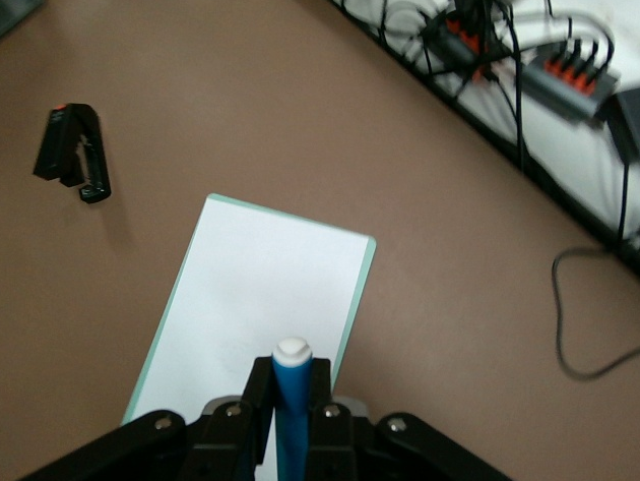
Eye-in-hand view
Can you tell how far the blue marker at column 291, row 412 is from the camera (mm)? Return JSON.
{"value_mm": 150}

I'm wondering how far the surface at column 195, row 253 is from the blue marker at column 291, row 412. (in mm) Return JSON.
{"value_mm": 369}

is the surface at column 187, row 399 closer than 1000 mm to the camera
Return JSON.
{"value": true}

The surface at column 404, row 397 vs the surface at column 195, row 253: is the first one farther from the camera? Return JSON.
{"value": false}

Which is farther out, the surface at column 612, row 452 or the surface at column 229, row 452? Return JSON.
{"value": "surface at column 612, row 452"}

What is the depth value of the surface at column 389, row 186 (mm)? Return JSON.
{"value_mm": 470}

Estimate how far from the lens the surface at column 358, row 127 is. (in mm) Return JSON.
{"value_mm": 492}

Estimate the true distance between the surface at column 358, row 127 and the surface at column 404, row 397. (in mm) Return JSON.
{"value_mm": 320}

